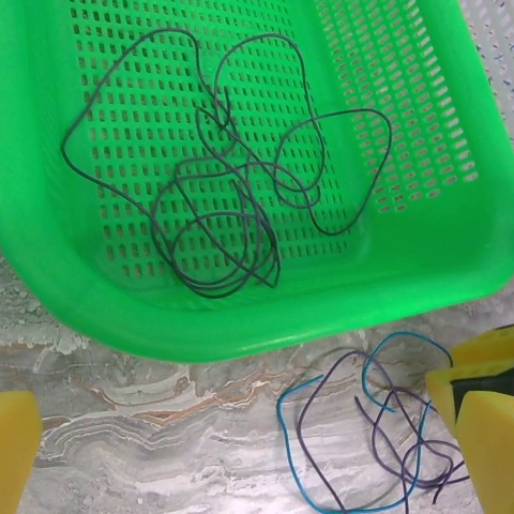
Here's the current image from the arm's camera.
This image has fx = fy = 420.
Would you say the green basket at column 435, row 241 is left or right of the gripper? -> right
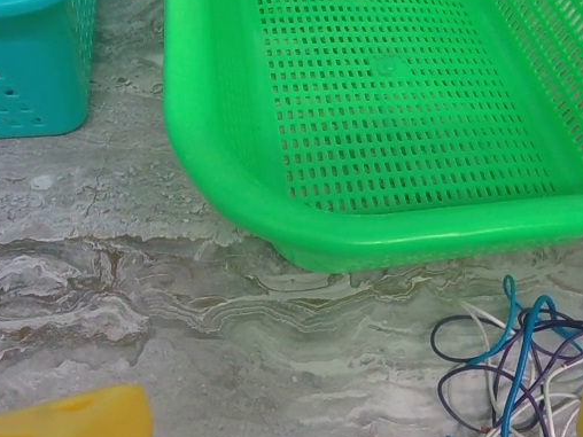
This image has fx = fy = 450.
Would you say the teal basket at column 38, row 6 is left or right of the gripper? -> left
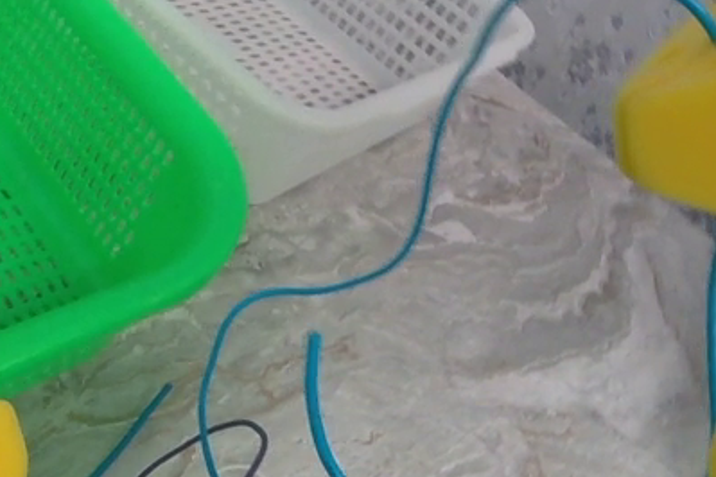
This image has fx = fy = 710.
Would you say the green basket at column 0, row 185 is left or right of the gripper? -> left
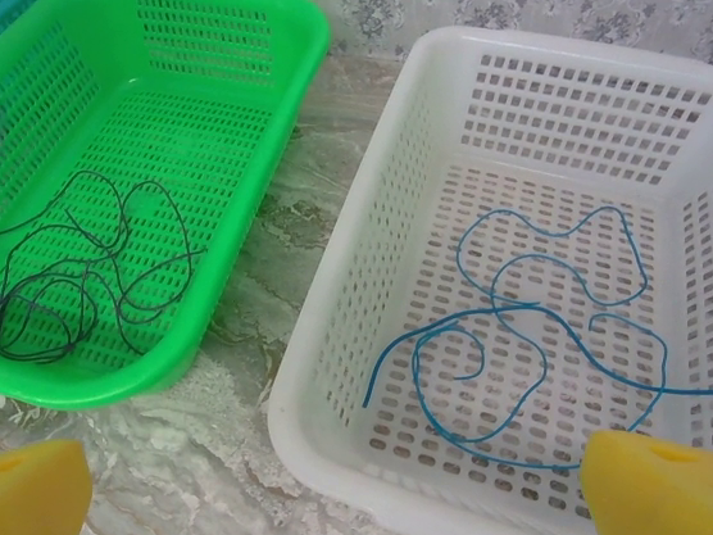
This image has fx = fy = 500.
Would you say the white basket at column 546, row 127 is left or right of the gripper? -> right
